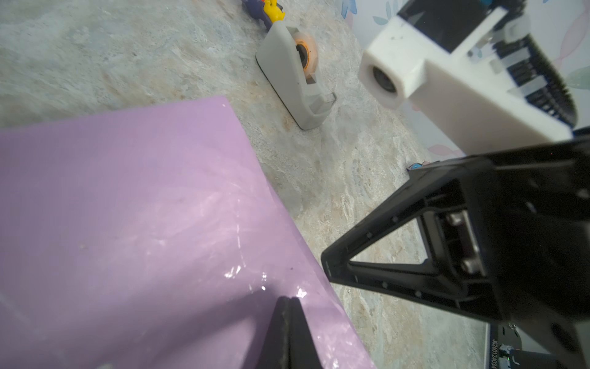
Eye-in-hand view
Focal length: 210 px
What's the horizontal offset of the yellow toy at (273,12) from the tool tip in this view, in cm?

It comes to 1.9cm to the left.

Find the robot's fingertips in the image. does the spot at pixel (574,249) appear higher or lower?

In the image, the spot at pixel (574,249) appears higher than the robot's fingertips.

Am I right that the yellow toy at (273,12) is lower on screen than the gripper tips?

No.

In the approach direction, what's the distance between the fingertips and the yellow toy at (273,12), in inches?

It's 12.0in.

